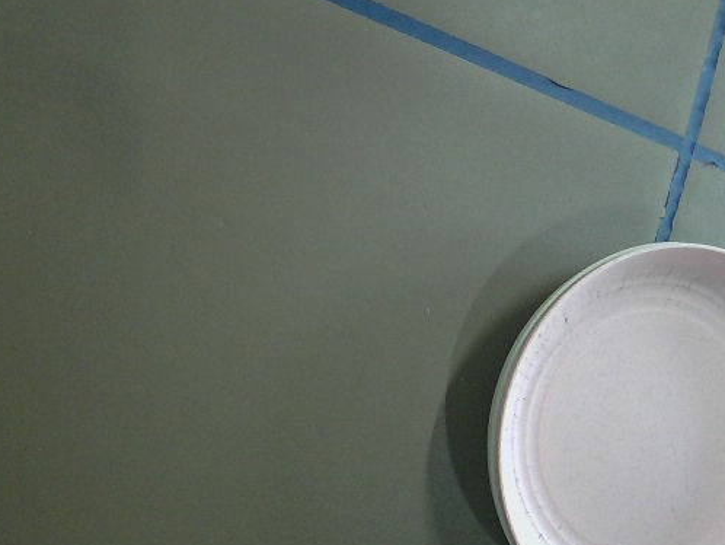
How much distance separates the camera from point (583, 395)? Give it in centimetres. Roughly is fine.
40
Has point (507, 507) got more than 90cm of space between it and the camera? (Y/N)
N
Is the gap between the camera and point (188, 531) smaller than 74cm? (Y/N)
Y
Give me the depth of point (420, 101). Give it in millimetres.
382
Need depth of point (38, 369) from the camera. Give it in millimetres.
326
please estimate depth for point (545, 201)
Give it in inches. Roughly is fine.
16
